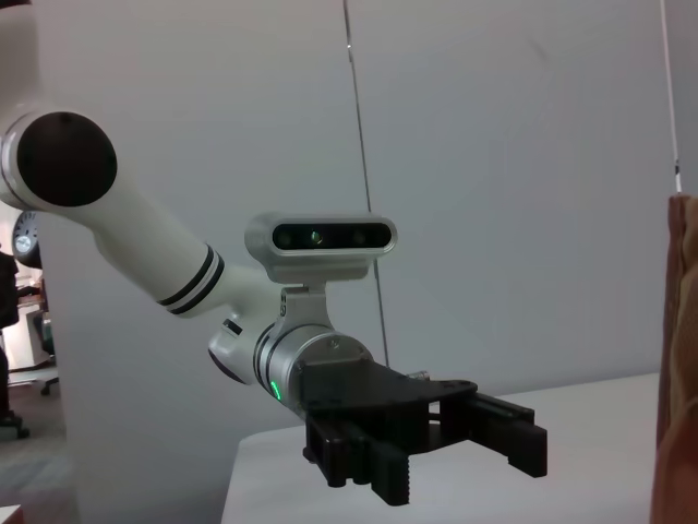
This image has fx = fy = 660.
Prompt: What's the camera depth reading for the surface at (281, 149)?
A) 1.65 meters B) 0.42 meters C) 0.84 meters D) 0.21 meters
Response: C) 0.84 meters

Prompt: Tell me the distance from the camera to the surface at (396, 166).
A) 1.67 meters B) 0.85 meters
Response: B) 0.85 meters

Prompt: From the camera, how far is the surface at (295, 88)?
A) 0.83 meters B) 1.64 meters
Response: A) 0.83 meters

Prompt: Say the depth of the surface at (363, 131).
A) 0.84 meters B) 0.41 meters C) 1.73 meters
Response: A) 0.84 meters

Prompt: Distance from camera to the surface at (478, 150): does it exceed 1 meter?
A) Yes B) No
Response: B) No

